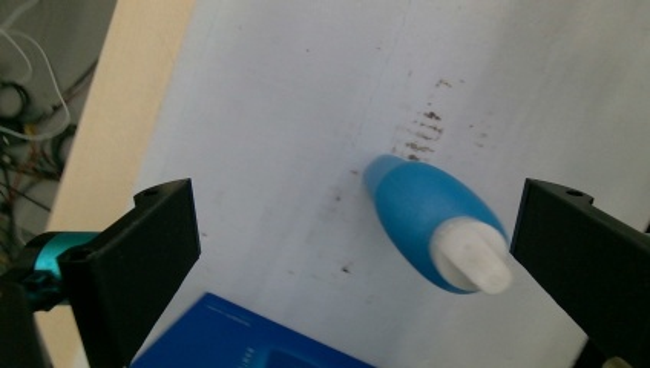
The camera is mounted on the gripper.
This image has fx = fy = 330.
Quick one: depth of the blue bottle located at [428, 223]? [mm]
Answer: Around 169 millimeters.
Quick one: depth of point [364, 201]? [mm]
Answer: Around 343 millimeters.
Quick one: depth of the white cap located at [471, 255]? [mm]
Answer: Around 145 millimeters.
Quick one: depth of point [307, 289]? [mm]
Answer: Around 356 millimeters.
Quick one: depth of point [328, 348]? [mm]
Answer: Around 356 millimeters.
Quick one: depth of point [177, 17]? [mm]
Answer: Around 337 millimeters.
